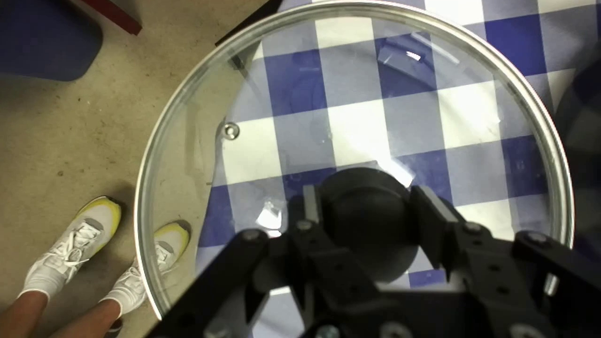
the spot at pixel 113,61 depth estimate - 96 cm
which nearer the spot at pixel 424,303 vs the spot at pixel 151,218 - the spot at pixel 424,303
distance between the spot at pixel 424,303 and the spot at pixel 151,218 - 18 cm
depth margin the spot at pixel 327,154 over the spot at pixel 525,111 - 7 cm
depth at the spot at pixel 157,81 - 97 cm
